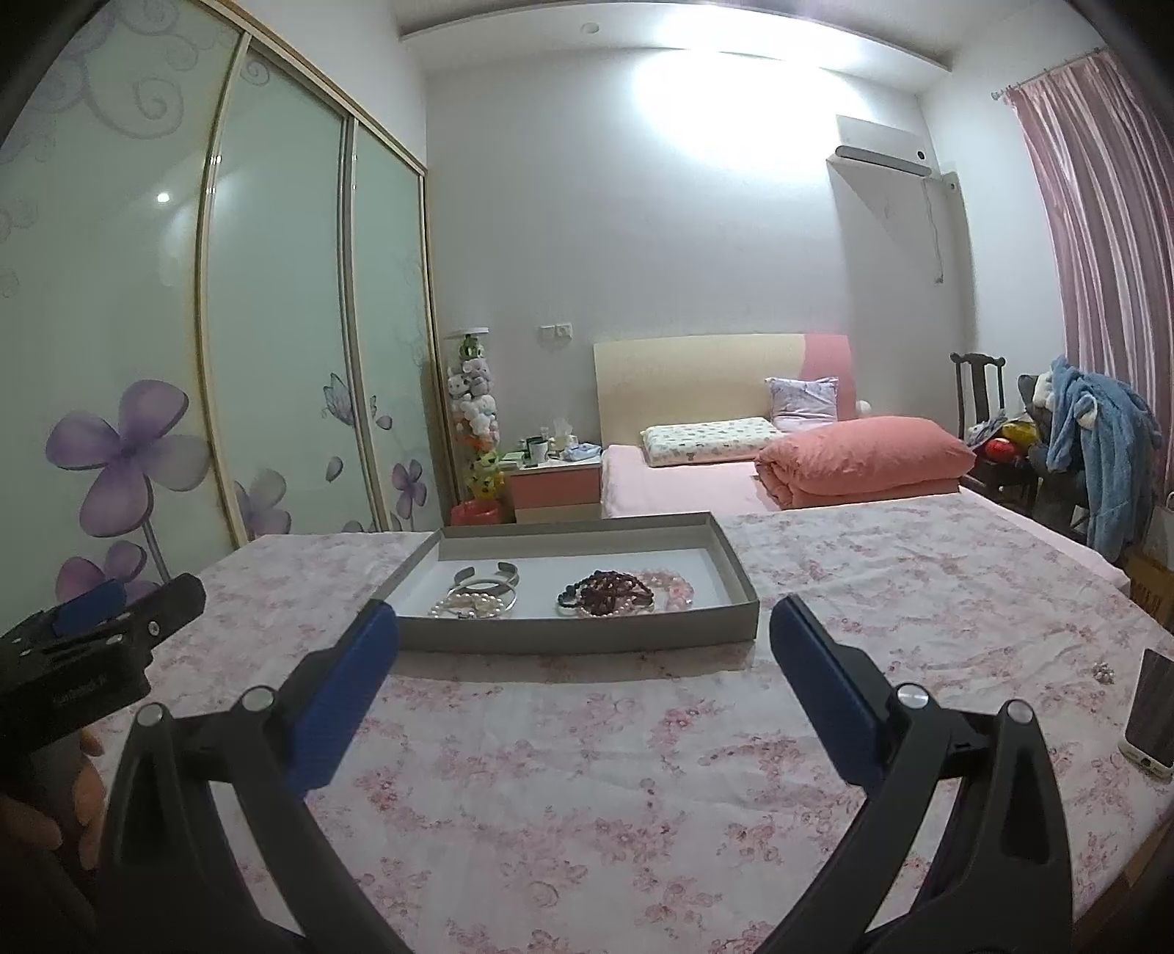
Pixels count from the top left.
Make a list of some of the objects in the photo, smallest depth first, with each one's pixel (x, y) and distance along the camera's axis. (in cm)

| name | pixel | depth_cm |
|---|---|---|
| silver bangle | [509, 573] | 46.7 |
| gray tray | [548, 558] | 50.1 |
| pink folded quilt | [867, 459] | 116.7 |
| white patterned pillow | [741, 439] | 194.8 |
| white patterned pillow | [798, 406] | 216.0 |
| nightstand | [552, 491] | 220.7 |

